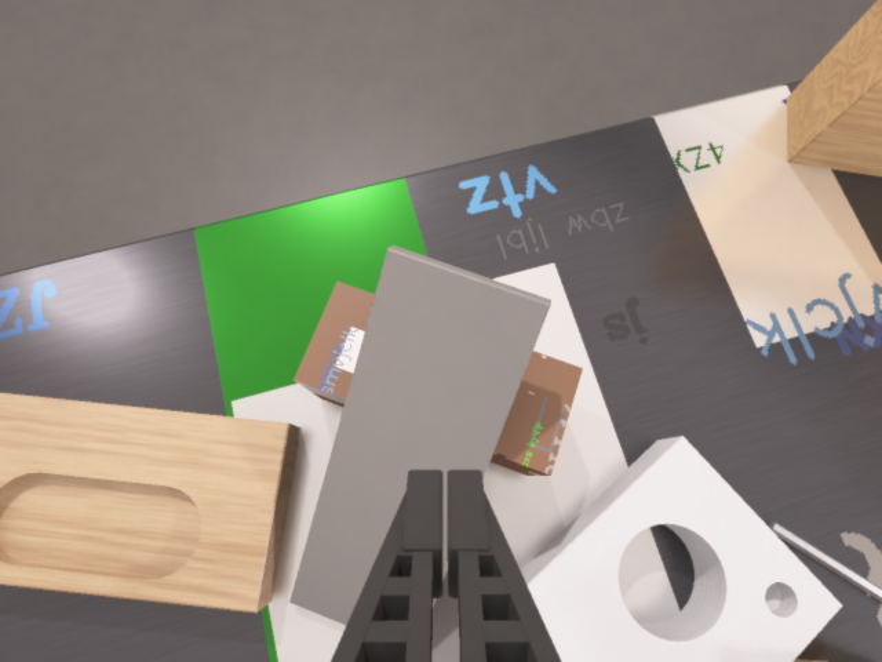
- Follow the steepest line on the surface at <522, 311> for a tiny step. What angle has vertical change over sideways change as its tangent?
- Approximately 33 degrees.
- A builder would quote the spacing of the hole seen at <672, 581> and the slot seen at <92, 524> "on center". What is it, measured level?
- Approximately 16.5 cm.
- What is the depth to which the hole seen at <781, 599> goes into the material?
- Approximately 0.7 cm.
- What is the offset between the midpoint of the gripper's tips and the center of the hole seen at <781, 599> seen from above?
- Approximately 9.8 cm.
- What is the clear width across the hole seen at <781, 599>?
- Approximately 0.9 cm.
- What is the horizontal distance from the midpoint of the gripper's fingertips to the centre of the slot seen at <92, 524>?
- Approximately 10.1 cm.
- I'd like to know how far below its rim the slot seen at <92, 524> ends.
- Approximately 0.5 cm.
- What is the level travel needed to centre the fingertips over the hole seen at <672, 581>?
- Approximately 6.9 cm.
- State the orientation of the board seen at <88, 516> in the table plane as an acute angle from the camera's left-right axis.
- Approximately 6 degrees.
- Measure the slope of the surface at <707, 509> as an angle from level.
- Approximately 0 degrees.
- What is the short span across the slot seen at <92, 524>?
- Approximately 2.5 cm.
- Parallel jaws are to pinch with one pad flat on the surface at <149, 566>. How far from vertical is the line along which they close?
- Approximately 0 degrees.
